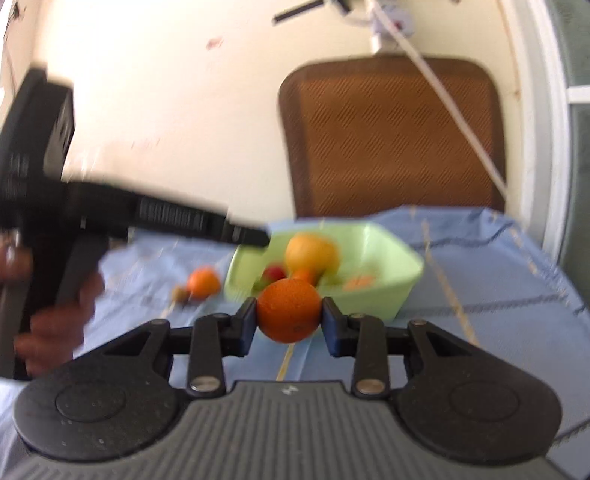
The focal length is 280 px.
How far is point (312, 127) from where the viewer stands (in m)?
0.42

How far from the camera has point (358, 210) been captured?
0.46m

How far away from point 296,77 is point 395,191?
0.811 feet

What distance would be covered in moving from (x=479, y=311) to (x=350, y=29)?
453mm

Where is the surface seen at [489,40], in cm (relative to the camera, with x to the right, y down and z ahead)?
(35.1, -35.4, 30.9)

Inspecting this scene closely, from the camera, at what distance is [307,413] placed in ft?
0.16

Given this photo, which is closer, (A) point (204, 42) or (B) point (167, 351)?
(B) point (167, 351)

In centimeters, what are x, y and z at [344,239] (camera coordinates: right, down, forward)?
(6.5, -0.1, 36.5)

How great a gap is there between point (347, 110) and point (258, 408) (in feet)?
1.42

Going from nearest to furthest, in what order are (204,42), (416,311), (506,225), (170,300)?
(416,311)
(170,300)
(506,225)
(204,42)

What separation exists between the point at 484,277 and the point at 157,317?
1.268 feet

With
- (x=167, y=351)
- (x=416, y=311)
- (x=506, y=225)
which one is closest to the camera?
(x=167, y=351)

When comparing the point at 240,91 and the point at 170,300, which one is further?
the point at 240,91

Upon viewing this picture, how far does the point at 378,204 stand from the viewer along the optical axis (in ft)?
1.48

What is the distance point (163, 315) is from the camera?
28.2 cm

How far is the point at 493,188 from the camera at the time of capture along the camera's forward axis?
1.299 feet

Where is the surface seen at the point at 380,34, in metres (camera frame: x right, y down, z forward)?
(0.130, -0.305, 0.321)

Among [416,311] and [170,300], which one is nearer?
[416,311]

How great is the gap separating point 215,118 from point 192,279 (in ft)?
1.05

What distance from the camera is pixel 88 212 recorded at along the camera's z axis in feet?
0.32

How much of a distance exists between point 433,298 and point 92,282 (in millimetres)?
298

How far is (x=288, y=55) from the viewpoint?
1.332 feet

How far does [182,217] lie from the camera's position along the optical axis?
0.13 m
